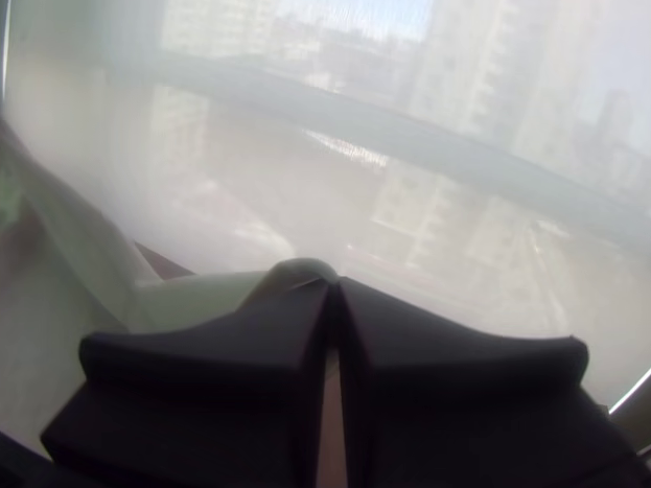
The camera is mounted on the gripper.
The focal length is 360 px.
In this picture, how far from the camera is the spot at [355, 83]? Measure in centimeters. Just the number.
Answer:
45.4
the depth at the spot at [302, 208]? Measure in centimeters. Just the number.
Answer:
57.4
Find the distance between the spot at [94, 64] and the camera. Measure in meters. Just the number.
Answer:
0.575
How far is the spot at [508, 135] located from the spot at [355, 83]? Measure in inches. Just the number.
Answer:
8.7
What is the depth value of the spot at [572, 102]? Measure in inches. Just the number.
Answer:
14.4
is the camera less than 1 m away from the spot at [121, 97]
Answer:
Yes
